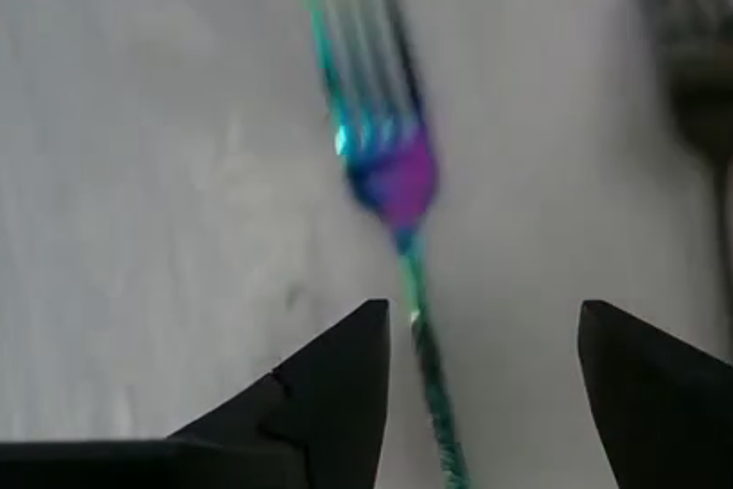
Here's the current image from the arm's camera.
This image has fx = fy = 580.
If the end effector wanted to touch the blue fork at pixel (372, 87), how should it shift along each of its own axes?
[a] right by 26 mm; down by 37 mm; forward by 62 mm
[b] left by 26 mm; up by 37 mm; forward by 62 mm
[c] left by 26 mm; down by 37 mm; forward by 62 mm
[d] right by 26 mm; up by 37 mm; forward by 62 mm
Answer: [b]
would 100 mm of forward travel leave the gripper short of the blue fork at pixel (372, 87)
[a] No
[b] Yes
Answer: [a]
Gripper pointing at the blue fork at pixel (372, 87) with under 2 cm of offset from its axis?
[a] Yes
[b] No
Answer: [b]
